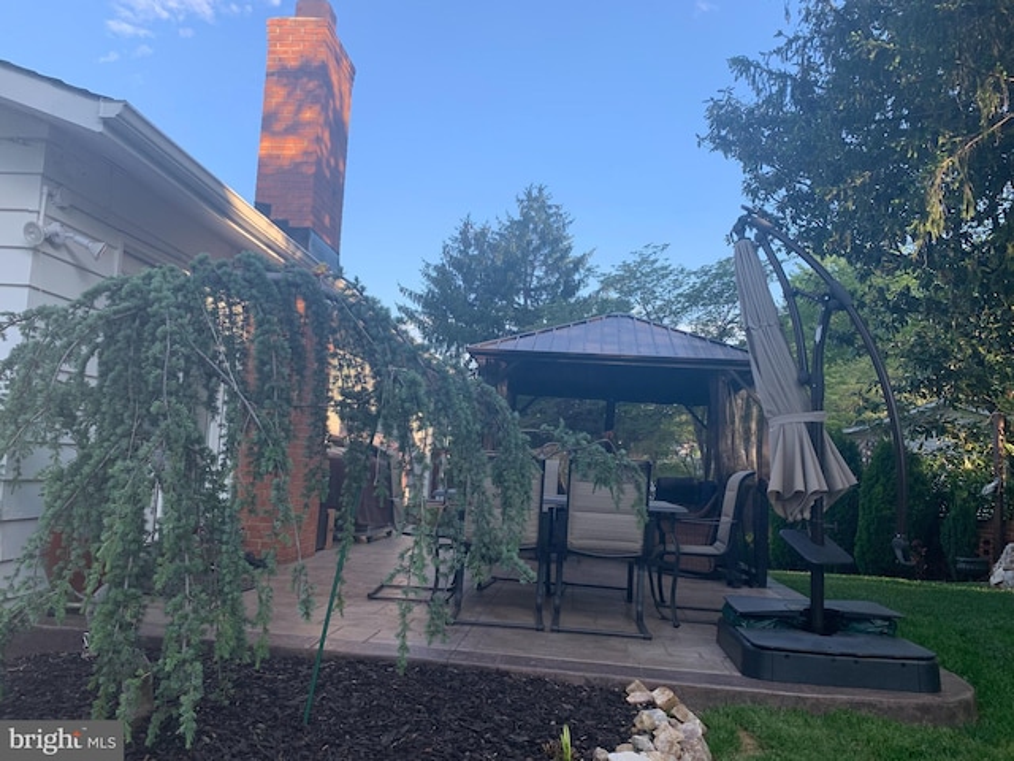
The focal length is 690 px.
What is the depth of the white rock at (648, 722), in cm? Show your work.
Opposite edges: (633, 720), (667, 720)
True size ≈ 13.7 cm
Size in the image = 667 − 633 = 34 px
Distance = focal length × true size ÷ size in the image = 690 × 13.7 ÷ 34 = 278.0 cm
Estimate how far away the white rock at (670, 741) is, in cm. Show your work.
Opposite edges: (674, 727), (674, 760)
True size ≈ 12.6 cm
Size in the image = 760 − 727 = 33 px
Distance = focal length × true size ÷ size in the image = 690 × 12.6 ÷ 33 = 263.5 cm
